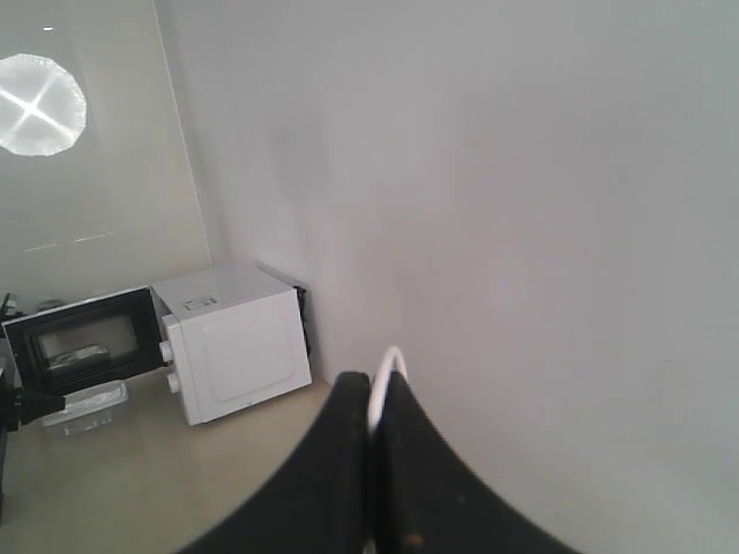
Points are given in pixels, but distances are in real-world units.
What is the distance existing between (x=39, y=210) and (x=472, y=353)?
1712mm

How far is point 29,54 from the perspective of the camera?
1.857m

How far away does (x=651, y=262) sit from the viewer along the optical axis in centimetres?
53.6

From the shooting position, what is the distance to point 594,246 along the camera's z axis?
0.591 meters

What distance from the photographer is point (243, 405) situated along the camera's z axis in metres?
1.355

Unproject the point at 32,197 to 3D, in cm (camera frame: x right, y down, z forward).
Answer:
(-112.4, -19.4, 193.0)

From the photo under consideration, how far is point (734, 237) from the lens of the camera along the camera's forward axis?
46.5cm

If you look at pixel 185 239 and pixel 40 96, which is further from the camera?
pixel 185 239

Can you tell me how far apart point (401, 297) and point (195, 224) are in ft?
4.702

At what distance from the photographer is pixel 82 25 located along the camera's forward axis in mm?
1911

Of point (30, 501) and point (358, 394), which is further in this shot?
point (30, 501)

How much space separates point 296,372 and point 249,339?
15.6 cm

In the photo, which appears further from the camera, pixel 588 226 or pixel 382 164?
pixel 382 164

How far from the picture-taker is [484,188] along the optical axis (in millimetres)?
718

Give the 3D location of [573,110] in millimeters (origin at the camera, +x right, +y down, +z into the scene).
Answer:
(206, -146, 574)

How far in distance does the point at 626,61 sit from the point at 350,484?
1.752 feet

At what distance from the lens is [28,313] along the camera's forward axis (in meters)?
1.651

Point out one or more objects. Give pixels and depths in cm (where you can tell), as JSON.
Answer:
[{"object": "white cable", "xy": [388, 367]}, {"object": "white microwave", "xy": [237, 339], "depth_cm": 132.1}]
